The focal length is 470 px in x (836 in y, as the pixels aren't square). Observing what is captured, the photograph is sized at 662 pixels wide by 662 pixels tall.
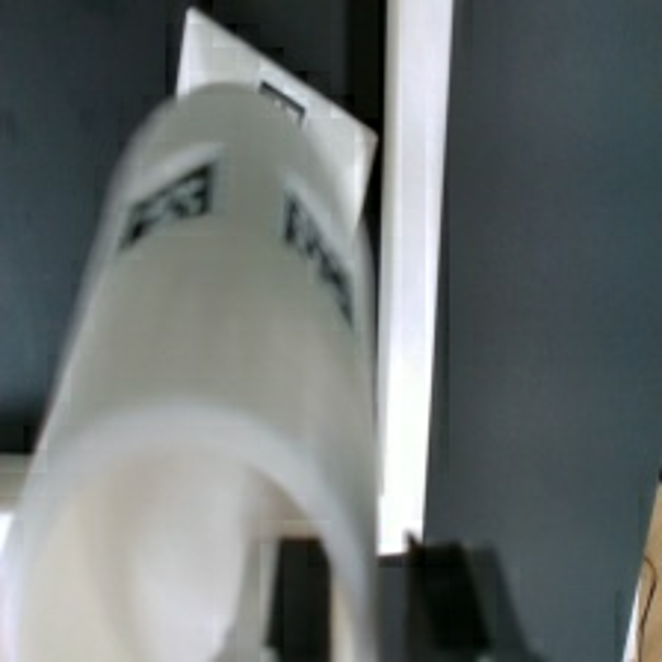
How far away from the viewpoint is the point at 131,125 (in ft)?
0.689

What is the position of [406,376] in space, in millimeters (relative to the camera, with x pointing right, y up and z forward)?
(32, -13, 212)

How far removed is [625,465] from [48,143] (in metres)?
0.314

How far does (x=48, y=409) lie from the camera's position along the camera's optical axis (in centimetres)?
23.6

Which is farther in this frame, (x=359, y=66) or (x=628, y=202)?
(x=628, y=202)

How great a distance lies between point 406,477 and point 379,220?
70 millimetres

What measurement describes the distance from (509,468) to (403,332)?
0.098m

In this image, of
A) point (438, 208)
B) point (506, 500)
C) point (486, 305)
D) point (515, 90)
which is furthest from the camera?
point (506, 500)

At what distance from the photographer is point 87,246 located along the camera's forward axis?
0.220m

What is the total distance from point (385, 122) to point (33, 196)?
0.161 meters

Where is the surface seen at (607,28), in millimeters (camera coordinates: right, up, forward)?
(126, 78, 217)

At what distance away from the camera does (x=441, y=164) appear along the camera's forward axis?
0.192m

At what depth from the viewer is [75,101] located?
0.677ft

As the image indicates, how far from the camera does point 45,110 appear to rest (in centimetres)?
20.6

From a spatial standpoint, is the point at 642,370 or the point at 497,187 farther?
the point at 642,370

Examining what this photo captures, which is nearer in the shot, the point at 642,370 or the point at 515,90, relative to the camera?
the point at 515,90

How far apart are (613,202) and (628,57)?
0.129ft

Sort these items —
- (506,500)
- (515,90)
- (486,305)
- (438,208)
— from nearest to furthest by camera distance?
(438,208) < (515,90) < (486,305) < (506,500)

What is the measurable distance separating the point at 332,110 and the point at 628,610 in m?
0.256

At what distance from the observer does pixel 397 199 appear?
0.194m

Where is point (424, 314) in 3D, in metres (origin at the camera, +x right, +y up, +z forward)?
(0.039, 0.003, 0.206)

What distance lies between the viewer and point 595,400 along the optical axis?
25.8cm

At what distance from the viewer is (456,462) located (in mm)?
260
